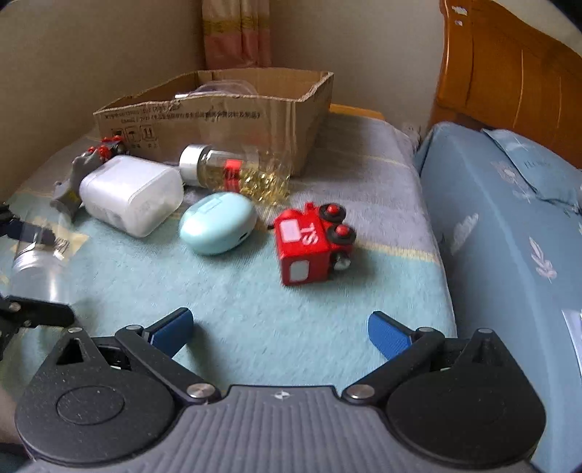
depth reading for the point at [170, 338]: 10.3 centimetres
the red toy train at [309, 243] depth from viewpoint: 15.8 centimetres
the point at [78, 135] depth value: 43.0 centimetres
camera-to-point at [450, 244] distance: 62.7 centimetres
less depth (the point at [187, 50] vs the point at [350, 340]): The point at [350, 340]
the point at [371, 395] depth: 5.4 centimetres
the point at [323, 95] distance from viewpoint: 31.0 centimetres
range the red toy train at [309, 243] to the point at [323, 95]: 25.2 centimetres
